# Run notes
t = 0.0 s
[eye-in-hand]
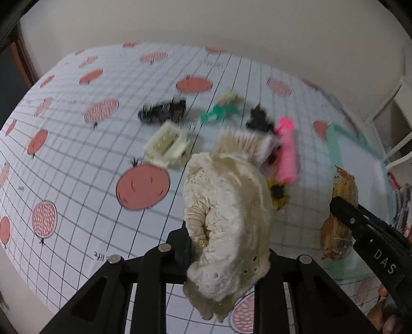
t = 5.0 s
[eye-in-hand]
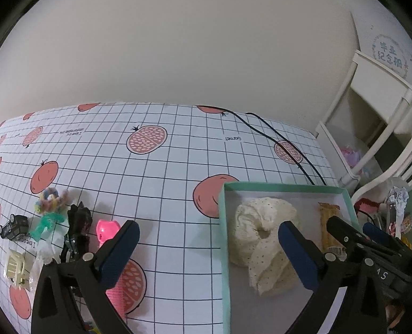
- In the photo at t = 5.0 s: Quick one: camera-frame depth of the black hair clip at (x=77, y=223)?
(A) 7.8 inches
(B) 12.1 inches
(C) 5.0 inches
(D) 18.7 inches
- C
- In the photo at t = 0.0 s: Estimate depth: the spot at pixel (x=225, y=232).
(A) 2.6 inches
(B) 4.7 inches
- A
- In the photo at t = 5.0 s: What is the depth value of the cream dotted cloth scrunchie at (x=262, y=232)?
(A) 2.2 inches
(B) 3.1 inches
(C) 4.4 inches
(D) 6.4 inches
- D
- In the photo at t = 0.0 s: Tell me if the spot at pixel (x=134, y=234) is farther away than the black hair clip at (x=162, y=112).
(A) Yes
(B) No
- B
